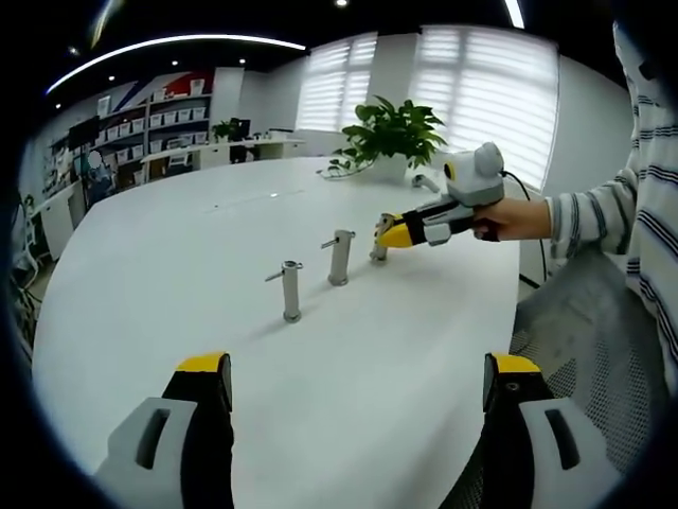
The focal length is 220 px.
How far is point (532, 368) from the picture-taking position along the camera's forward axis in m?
0.07

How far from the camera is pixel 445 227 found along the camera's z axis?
0.831ft

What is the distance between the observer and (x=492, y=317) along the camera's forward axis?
255 mm

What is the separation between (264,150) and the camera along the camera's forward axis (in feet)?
10.40

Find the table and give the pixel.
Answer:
(148, 265)

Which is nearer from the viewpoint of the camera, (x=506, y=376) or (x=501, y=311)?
(x=506, y=376)

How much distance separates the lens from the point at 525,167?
63.97 inches

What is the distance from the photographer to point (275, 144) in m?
2.93

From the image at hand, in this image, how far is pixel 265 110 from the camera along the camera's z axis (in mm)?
4093

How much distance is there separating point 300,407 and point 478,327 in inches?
8.63

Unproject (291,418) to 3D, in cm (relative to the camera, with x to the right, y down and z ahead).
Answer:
(-4.6, 11.6, 13.0)

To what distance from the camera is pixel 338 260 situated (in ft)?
0.85

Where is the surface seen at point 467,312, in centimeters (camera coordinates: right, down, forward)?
(14.7, 6.9, 26.0)

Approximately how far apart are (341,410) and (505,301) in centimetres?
29.2

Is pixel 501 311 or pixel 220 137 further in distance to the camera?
pixel 220 137

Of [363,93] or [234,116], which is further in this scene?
[234,116]

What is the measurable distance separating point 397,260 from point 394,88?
2884 mm

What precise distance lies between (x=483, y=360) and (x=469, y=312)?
0.08 meters
